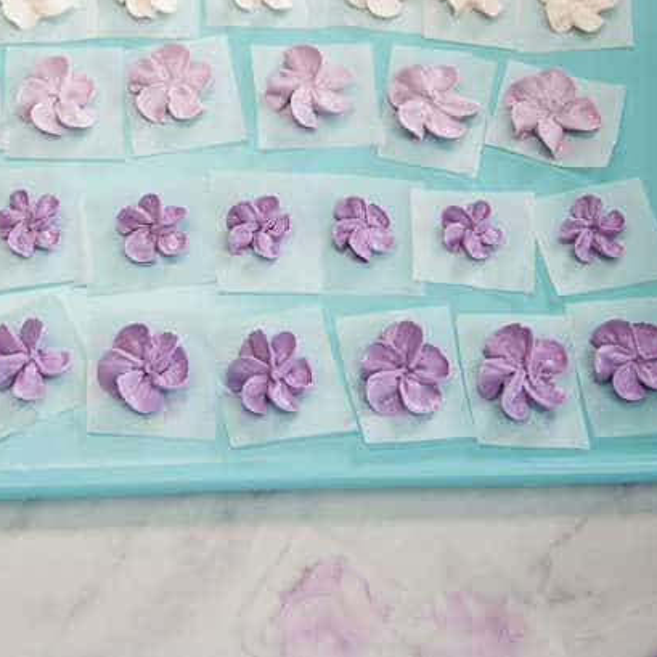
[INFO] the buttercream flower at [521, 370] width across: 3.8cm
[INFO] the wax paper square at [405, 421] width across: 4.8cm
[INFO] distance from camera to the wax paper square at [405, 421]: 74.3cm
